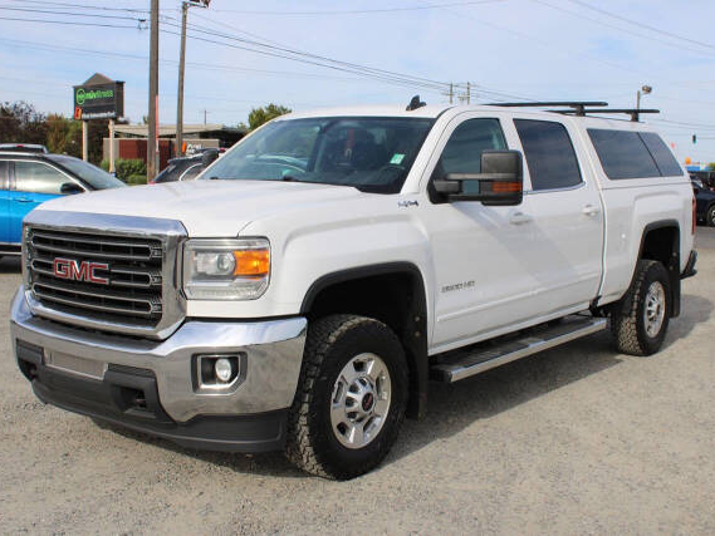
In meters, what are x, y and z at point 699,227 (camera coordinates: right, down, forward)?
(10.24, -1.20, 24.56)

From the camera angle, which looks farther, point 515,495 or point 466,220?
point 466,220

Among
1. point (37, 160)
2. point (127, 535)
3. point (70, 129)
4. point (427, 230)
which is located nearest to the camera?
point (127, 535)

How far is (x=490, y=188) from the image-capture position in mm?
4636

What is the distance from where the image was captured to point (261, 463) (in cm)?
449

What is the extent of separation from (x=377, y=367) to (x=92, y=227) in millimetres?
1596

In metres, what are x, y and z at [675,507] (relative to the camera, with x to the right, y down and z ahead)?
(1.56, 1.18, 4.01)

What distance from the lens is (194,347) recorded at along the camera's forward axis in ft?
12.0

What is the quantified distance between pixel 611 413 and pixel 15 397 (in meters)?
4.05

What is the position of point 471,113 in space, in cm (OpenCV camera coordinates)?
(74, -99, 528)

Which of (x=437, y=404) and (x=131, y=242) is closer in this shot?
(x=131, y=242)

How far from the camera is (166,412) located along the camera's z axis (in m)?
3.77

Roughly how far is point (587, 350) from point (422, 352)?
3.38 metres

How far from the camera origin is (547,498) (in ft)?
13.5

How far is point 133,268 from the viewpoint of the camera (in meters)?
3.88

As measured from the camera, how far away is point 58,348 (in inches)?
160

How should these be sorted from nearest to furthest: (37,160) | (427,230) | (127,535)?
(127,535), (427,230), (37,160)

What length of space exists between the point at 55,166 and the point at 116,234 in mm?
8484

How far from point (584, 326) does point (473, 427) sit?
158 cm

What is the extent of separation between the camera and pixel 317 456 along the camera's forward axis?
4026mm

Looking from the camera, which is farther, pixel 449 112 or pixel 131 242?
pixel 449 112

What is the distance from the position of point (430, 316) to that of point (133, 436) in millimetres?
1885

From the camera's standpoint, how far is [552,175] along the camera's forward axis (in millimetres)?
5918
